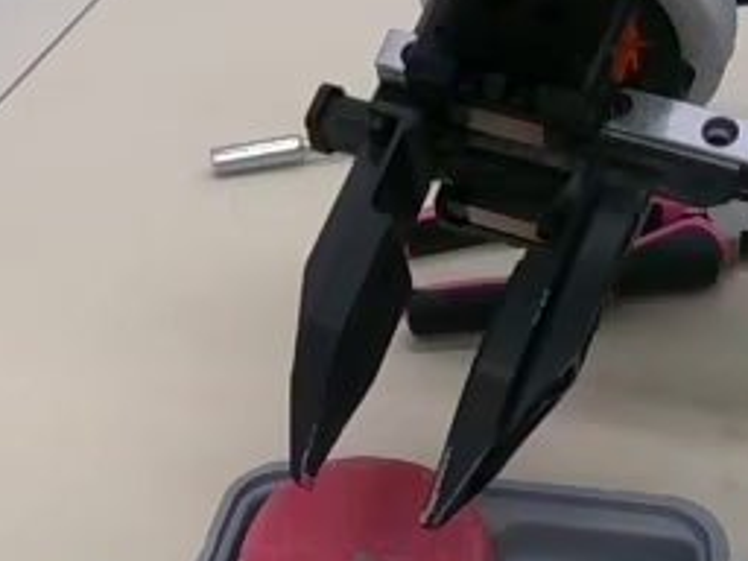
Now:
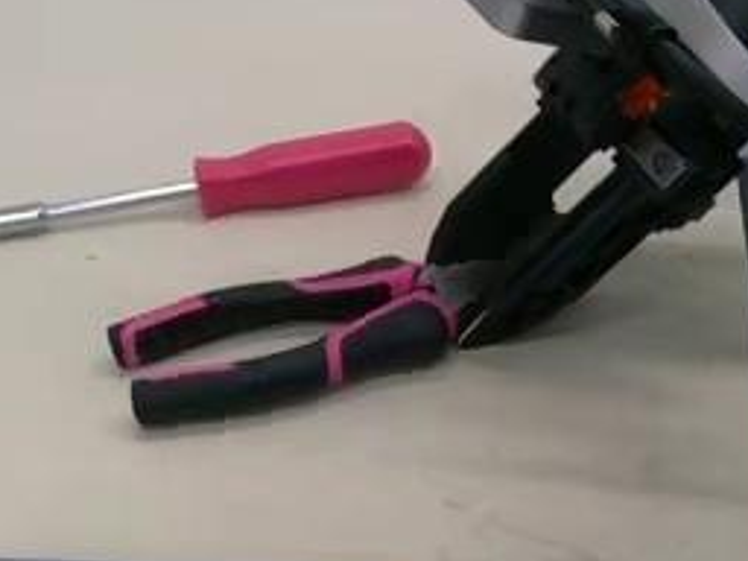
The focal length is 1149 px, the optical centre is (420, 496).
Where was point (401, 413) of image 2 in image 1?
[672, 340]
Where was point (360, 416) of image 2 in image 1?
[631, 338]
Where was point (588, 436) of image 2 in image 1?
out of view
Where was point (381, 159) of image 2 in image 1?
hidden
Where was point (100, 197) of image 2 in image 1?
hidden
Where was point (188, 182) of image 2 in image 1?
hidden
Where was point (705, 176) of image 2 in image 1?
moved
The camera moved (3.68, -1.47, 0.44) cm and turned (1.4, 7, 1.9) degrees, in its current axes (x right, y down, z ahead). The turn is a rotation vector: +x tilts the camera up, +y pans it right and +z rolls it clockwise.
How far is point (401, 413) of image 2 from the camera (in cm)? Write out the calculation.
Match in image 1: (672, 340)
Lens distortion: small
Without the rotation = (672, 340) rotated by (-1.4, -7, -1.9) degrees = (523, 365)
Shift in x = 523 − 401 = 122 px
Pixels from centre = 523 − 420 = 103 px
Depth = (focal length × move right − pixels from centre × move ahead) ÷ shift = (1149 × 3.68 − 103 × 0.44) ÷ 122 = (4228.32 − 45.32) ÷ 122 = 4183 ÷ 122 = 34.3 cm
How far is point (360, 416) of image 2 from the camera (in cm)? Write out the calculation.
Match in image 1: (631, 338)
Lens distortion: small
Without the rotation = (631, 338) rotated by (-1.4, -7, -1.9) degrees = (483, 364)
Shift in x = 483 − 360 = 123 px
Pixels from centre = 483 − 420 = 63 px
Depth = (focal length × move right − pixels from centre × move ahead) ÷ shift = (1149 × 3.68 − 63 × 0.44) ÷ 123 = (4228.32 − 27.72) ÷ 123 = 4200.6 ÷ 123 = 34.2 cm
